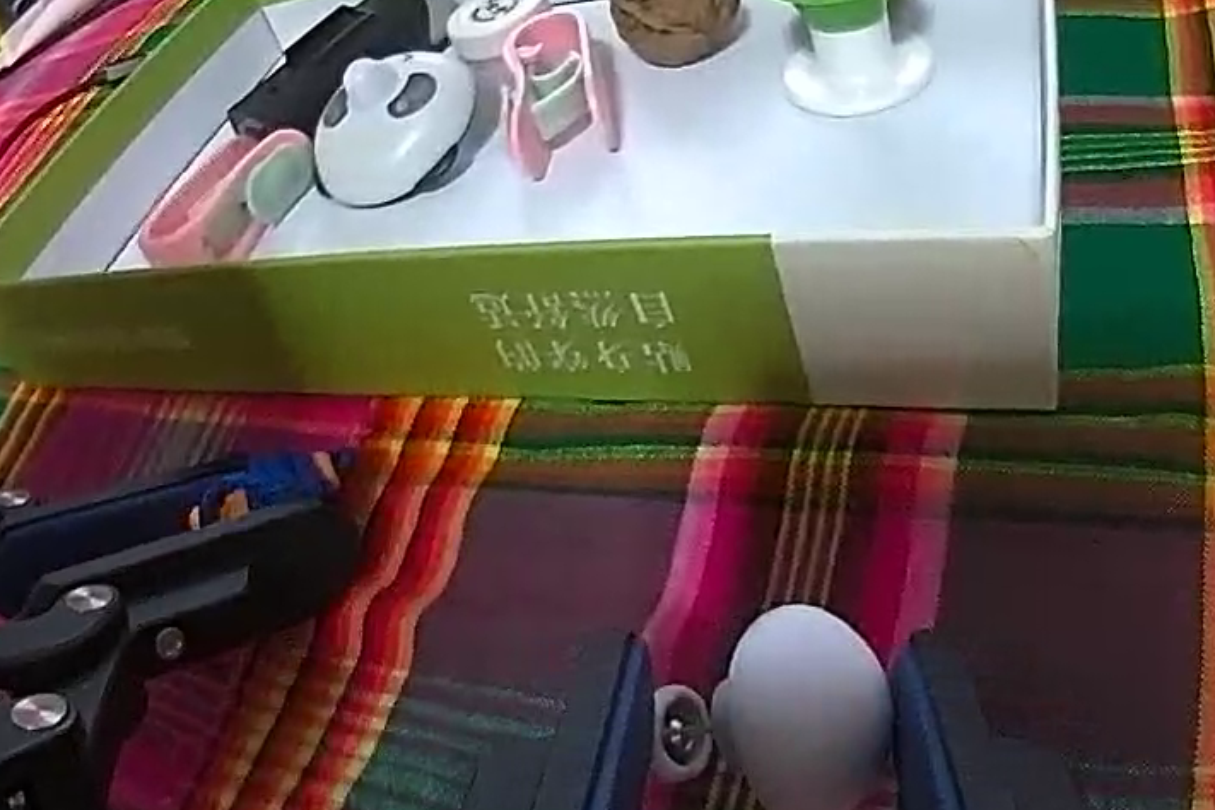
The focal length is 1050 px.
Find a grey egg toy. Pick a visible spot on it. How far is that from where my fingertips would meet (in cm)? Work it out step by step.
Where the fingertips would meet: at (768, 684), depth ≈ 12.9 cm
Grey egg toy: at (812, 730), depth ≈ 11.2 cm
Forward = object depth - fingertip depth = 11.2 - 12.9 = -1.7 cm
Right of the fingertips ≈ 0.5 cm
Down from the fingertips ≈ 0.0 cm
Straight-line distance = √(forward² + right² + down²) = √((-1.7)² + 0.5² + 0.0²) = 1.8 cm
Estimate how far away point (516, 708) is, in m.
0.142
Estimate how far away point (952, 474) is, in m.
0.152
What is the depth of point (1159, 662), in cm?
12.6
